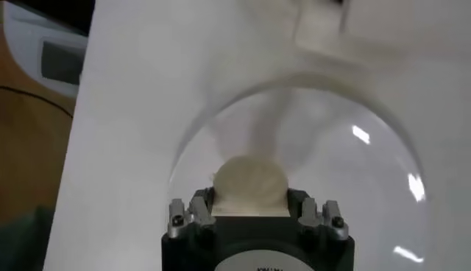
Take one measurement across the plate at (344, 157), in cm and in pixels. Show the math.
Physical size ≈ 28.6 cm
Edges: (203, 125), (426, 213)
Size in pixels = √((426 - 203)² + (213 - 125)²) = 240 px
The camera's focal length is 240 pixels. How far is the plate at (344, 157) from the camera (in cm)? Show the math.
Depth = focal length × physical size / size in pixels = 240 × 28.6 / 240 = 28.6 cm
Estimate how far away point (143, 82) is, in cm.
30.9
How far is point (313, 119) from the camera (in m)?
0.29
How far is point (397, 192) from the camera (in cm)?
29.5
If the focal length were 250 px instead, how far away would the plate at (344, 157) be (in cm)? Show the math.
Depth = focal length × physical size / size in pixels = 250 × 28.6 / 240 = 29.8 cm
